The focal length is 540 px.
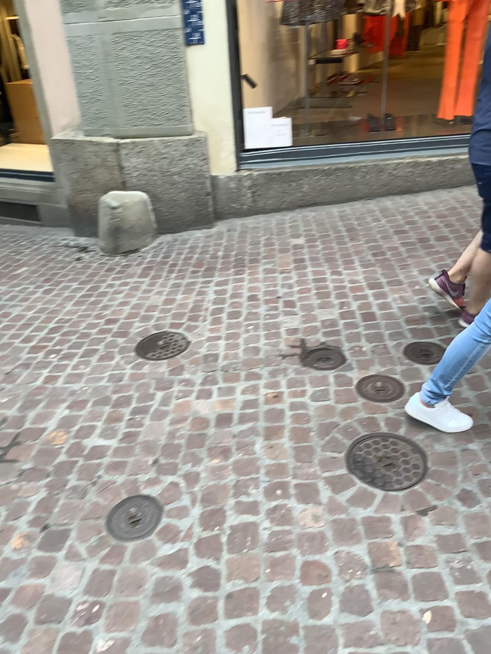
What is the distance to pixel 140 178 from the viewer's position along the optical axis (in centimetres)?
423

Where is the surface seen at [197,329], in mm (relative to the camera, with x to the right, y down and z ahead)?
(-267, 54, 3064)

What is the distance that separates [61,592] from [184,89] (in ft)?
11.2

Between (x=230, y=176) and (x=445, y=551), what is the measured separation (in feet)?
11.0

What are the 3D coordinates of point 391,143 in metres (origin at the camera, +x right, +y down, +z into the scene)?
(1.20, -1.45, 4.45)

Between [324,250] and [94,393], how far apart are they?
1.89m

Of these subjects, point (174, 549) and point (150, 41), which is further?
point (150, 41)

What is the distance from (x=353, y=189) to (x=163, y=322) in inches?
84.2

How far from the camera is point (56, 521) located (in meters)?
1.98

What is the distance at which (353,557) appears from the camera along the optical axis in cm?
169

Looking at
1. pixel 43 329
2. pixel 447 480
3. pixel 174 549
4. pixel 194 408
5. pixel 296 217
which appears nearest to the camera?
pixel 174 549

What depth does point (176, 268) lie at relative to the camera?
381 cm

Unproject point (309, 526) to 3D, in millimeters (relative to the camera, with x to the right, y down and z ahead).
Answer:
(217, 689, 1815)

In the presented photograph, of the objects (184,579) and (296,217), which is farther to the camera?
(296,217)

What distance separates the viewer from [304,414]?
233cm

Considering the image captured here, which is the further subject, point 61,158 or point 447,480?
point 61,158

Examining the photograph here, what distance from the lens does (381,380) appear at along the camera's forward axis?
2473 millimetres

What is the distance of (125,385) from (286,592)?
4.51ft

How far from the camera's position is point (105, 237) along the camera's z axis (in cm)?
420

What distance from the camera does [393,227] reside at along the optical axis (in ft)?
13.0

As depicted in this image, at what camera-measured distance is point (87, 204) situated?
14.9 feet

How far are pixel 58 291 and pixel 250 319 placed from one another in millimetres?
1490

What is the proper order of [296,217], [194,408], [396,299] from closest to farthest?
[194,408] < [396,299] < [296,217]
